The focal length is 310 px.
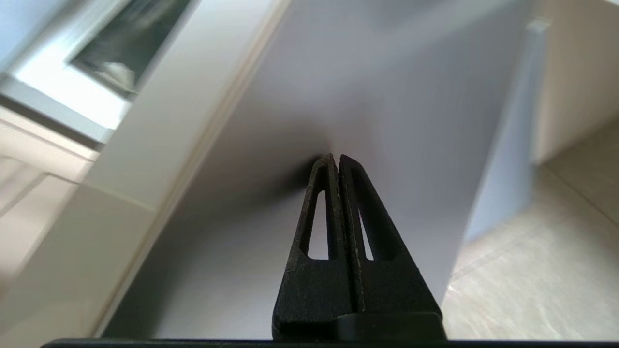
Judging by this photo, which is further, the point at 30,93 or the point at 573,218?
the point at 573,218

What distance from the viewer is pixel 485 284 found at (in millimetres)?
1048

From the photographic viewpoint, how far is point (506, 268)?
1.039 metres

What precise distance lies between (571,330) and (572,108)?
0.637 meters

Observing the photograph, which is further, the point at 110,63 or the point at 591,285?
the point at 591,285

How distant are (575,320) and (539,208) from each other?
344 millimetres

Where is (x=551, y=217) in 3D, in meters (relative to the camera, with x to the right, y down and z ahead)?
(0.802, 0.140, 1.032)

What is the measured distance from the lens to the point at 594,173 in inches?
40.24

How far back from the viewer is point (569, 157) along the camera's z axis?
1.070 meters

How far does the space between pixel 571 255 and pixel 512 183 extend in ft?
1.165

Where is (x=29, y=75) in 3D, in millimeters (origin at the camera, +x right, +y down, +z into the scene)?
(-317, -113, 354)

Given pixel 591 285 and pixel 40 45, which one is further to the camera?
pixel 591 285

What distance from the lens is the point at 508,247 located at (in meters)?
1.061

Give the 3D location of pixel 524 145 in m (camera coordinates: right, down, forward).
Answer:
(0.504, -0.070, 0.730)

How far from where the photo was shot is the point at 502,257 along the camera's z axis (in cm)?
105.7

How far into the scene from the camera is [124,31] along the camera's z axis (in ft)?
1.222

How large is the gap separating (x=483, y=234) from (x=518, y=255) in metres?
0.122

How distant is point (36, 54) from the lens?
0.351m

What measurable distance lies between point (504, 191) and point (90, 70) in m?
0.979

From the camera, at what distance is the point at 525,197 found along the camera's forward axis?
96.0 cm

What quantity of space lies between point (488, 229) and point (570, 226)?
243mm
